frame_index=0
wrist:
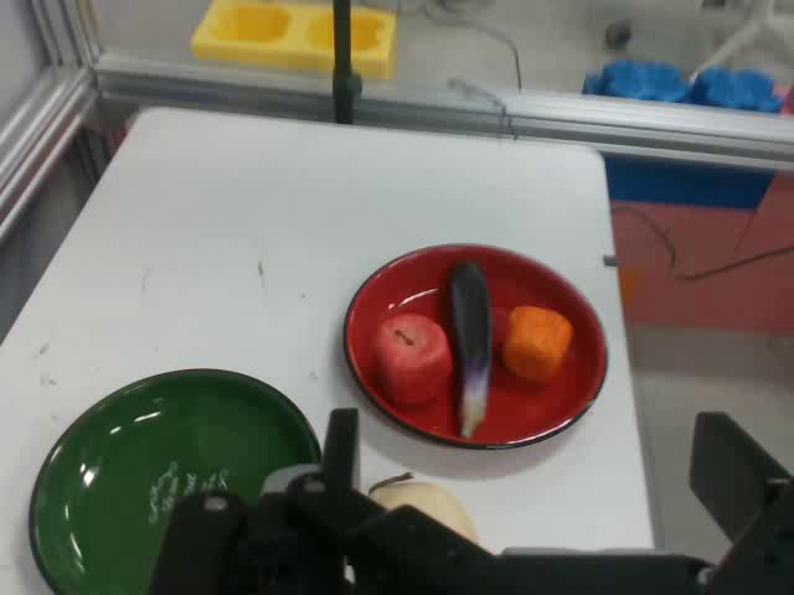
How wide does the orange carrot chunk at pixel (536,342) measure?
Approximately 5.7 centimeters
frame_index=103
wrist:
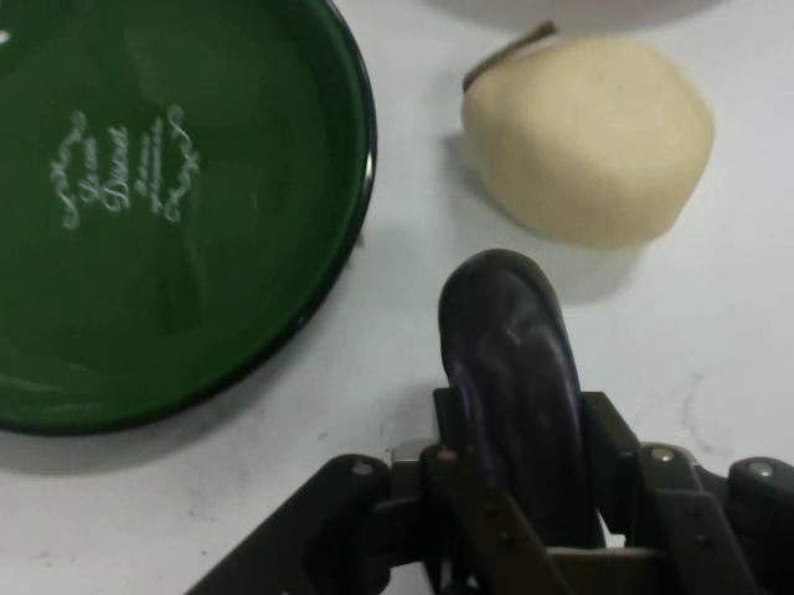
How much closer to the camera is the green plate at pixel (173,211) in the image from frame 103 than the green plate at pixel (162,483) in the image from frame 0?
30.2 centimeters
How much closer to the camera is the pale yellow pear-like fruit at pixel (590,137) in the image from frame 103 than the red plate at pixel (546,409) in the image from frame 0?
42.6 centimeters
